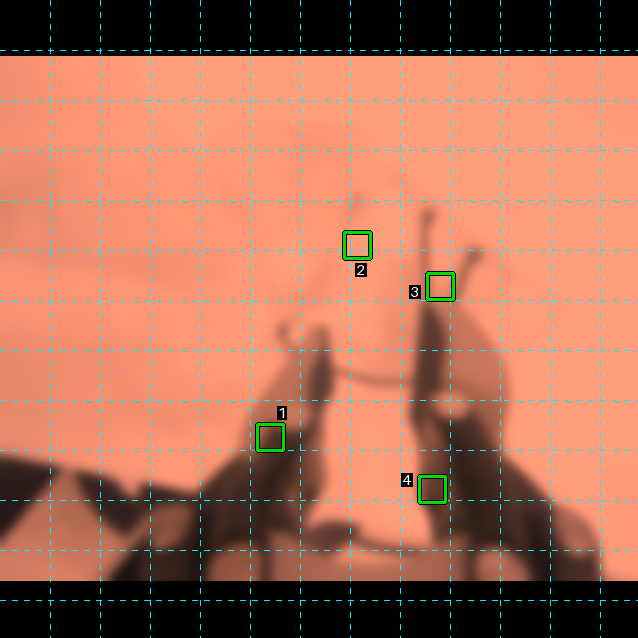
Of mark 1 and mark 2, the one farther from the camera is mark 2.
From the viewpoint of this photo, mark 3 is 6.7 inches away.
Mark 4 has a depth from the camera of 3.1 inches.
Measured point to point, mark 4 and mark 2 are 4.7 inches apart.
